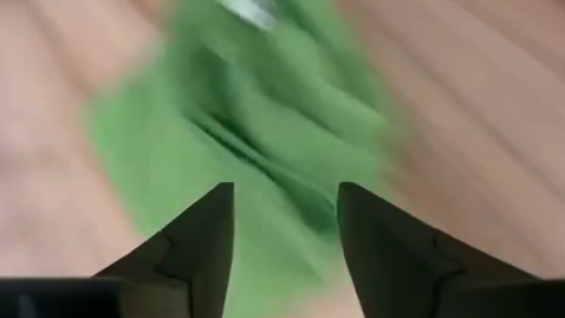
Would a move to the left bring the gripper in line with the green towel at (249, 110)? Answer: Yes
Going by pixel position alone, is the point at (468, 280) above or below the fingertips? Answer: In the photo, the point at (468, 280) is below the fingertips.
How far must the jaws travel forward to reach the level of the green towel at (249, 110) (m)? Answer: 0.121 m in the pointing direction.
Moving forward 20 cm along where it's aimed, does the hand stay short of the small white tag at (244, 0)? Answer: No
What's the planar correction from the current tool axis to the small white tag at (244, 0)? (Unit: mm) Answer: Shift 19 mm left and 49 mm up.
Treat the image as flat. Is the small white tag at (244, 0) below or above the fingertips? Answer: The small white tag at (244, 0) appears above the fingertips in the image.
